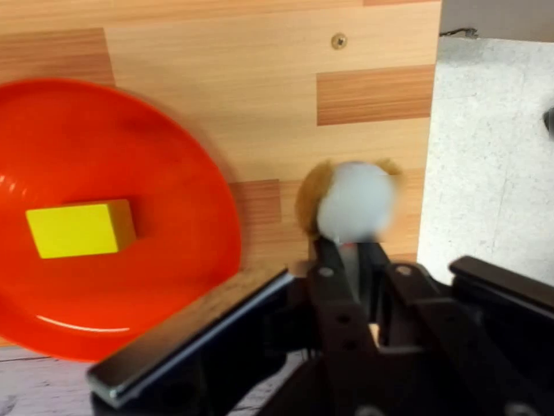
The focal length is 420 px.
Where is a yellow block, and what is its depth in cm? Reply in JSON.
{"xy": [73, 230], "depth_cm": 22.0}
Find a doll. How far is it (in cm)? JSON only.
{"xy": [356, 199], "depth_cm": 15.8}
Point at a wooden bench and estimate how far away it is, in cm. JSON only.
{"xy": [250, 121], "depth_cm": 24.5}
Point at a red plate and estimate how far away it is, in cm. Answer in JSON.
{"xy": [182, 167], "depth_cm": 24.9}
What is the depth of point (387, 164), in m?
0.259
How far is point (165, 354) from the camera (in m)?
0.090
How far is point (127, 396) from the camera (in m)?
0.080
